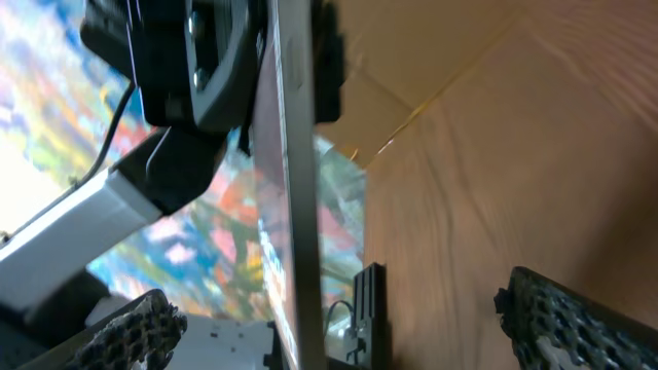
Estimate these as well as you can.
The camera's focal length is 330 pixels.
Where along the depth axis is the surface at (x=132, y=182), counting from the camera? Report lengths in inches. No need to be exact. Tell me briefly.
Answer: Along the camera's viewing axis, the surface at (x=132, y=182) is 10 in out.
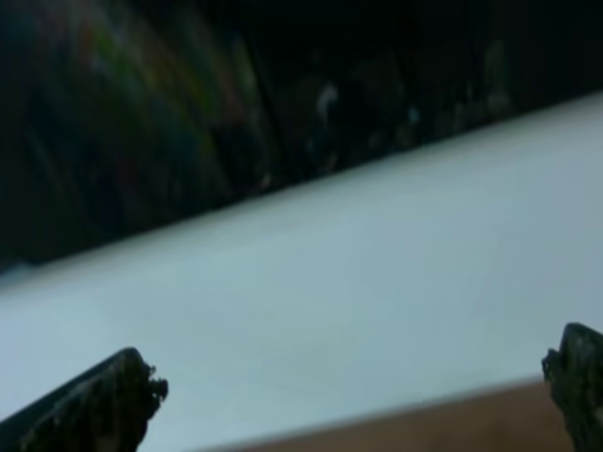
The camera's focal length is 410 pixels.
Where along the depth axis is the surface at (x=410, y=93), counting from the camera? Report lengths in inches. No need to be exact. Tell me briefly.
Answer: Along the camera's viewing axis, the surface at (x=410, y=93) is 21 in out.
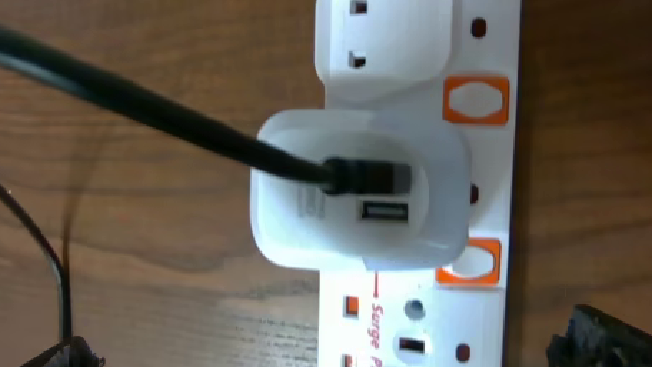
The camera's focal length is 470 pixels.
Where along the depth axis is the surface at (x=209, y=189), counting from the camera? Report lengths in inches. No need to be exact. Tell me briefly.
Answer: Along the camera's viewing axis, the surface at (x=209, y=189) is 9 in out.
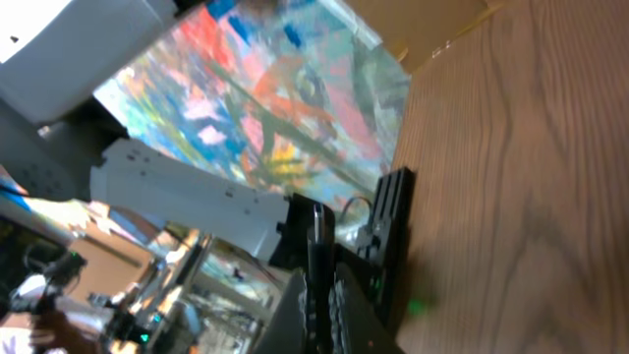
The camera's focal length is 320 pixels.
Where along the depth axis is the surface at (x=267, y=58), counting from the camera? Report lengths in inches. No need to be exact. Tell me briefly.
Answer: Along the camera's viewing axis, the surface at (x=267, y=58) is 36 in out.
